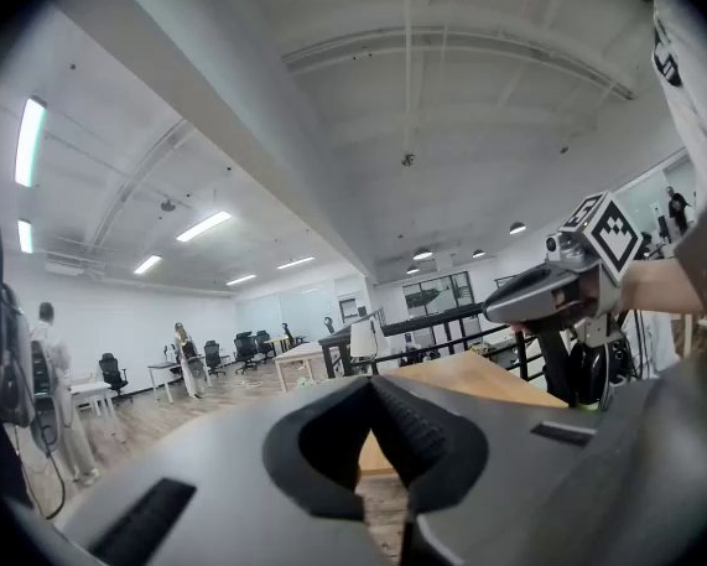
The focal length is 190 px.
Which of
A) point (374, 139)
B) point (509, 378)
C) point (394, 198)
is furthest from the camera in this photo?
point (394, 198)

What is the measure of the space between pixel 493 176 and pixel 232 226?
6.044 meters

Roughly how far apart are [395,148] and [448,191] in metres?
2.135

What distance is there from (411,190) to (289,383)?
475.4cm

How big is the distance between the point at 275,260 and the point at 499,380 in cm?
659.6

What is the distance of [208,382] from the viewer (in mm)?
3453

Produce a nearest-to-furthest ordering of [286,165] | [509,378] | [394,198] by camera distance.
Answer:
1. [509,378]
2. [286,165]
3. [394,198]

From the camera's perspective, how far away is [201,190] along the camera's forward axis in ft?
7.692

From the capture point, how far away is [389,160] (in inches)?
109.11

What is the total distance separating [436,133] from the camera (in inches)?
88.30

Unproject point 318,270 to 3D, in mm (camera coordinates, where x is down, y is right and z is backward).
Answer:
(-410, -1140, -6096)

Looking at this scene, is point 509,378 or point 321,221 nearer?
point 509,378

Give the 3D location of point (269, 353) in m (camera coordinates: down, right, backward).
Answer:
(2.328, -2.797, -5.698)

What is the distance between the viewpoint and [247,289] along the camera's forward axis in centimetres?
620.1

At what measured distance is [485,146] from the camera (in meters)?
2.499

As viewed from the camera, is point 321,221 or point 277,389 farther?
point 277,389

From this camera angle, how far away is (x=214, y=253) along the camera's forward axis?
4558mm

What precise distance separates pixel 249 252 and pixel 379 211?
12.822 feet

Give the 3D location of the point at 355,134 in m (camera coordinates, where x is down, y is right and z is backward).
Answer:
(-2.036, 0.017, -2.170)

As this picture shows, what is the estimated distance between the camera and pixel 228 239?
413.2 centimetres

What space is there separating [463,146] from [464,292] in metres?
5.258

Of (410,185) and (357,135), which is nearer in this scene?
(357,135)

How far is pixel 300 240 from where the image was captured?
5.344 meters
